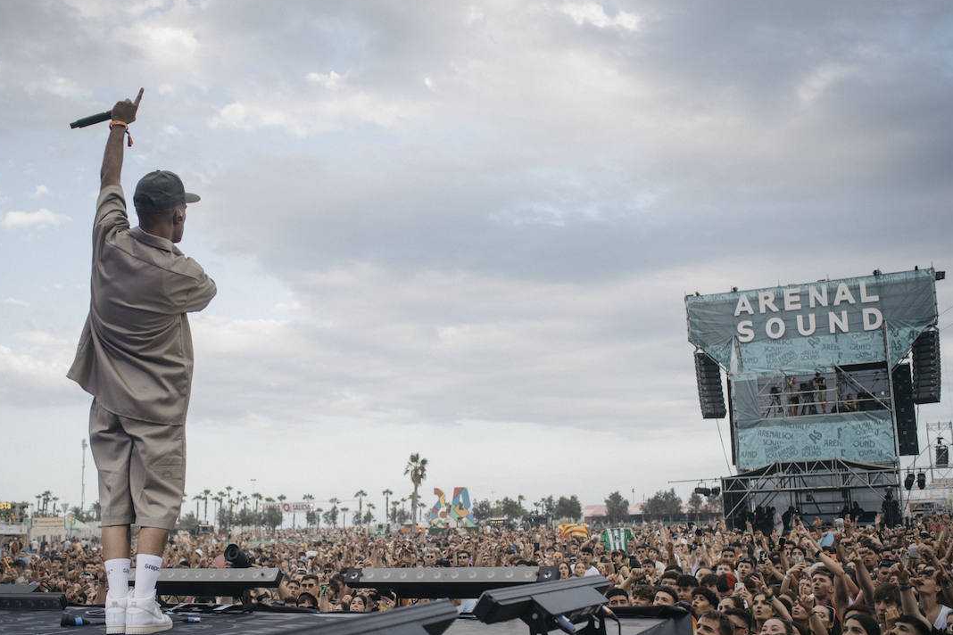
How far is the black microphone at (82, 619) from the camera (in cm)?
390.2
